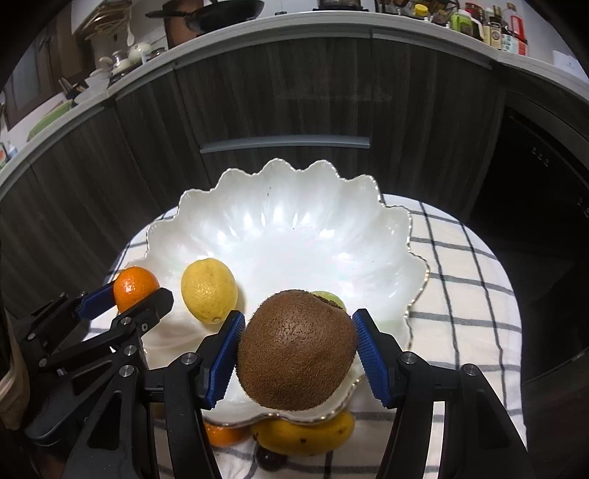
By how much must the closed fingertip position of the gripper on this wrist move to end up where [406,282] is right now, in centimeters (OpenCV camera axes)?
(8.6, -1.3, 3.9)

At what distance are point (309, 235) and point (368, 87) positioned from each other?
19.66 inches

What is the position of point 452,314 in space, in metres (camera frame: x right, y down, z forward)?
(0.164, 0.065, 0.196)

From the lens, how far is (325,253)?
0.259 m

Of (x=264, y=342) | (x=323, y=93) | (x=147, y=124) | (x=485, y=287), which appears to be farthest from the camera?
(x=147, y=124)

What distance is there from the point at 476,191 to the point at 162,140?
117.7 cm

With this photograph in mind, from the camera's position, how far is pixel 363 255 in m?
0.235

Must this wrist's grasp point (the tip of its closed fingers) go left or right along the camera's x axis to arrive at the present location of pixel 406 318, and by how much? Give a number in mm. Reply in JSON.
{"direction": "right", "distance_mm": 75}

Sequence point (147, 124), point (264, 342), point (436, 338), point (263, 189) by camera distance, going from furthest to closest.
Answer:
point (147, 124) → point (263, 189) → point (436, 338) → point (264, 342)

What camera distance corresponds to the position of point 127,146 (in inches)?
28.36

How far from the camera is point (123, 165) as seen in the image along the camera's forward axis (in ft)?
2.391

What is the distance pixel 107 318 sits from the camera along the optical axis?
0.745 ft

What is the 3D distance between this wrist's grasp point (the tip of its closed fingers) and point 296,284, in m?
0.108

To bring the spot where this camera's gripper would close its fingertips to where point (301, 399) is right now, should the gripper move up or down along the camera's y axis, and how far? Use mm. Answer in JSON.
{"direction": "down", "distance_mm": 24}

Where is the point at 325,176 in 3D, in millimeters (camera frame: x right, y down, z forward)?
(33, -94, 266)

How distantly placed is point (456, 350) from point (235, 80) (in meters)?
0.777

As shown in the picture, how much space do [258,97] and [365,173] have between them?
0.413 metres

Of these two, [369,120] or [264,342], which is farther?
[369,120]

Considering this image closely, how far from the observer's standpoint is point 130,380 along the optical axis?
0.053 meters

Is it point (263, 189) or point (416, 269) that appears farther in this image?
point (263, 189)

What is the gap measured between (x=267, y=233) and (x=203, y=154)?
2.104ft

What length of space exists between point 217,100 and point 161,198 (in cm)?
61.5

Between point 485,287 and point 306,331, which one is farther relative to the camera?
point 485,287

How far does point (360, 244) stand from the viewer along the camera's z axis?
0.793ft

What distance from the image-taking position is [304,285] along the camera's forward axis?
0.772 ft

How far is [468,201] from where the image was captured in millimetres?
637

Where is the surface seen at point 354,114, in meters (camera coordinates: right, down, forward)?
(0.160, -0.395, 0.546)
